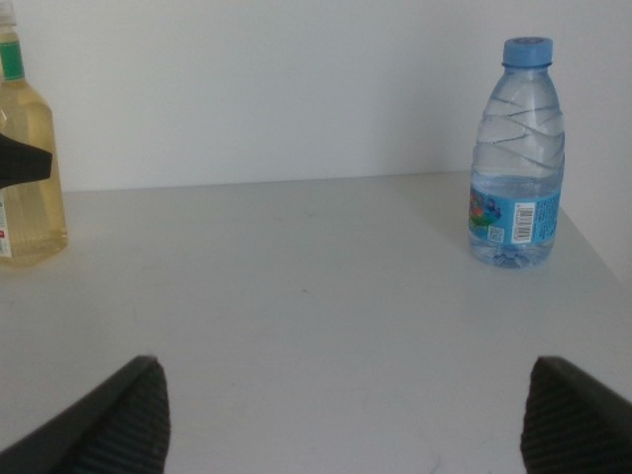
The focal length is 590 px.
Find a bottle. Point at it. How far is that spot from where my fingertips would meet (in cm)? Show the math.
Where the fingertips would meet: at (350, 394), depth ≈ 11.9 cm
Bottle: at (518, 156), depth ≈ 42.1 cm
Forward = object depth − fingertip depth = 42.1 − 11.9 = 30.2 cm
Right of the fingertips ≈ 13.5 cm
Down from the fingertips ≈ -8.8 cm
Straight-line distance = √(forward² + right² + down²) = √(30.2² + 13.5² + (-8.8)²) = 34.2 cm
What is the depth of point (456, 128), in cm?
62.1
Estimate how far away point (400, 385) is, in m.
0.36
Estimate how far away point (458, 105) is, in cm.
60.8
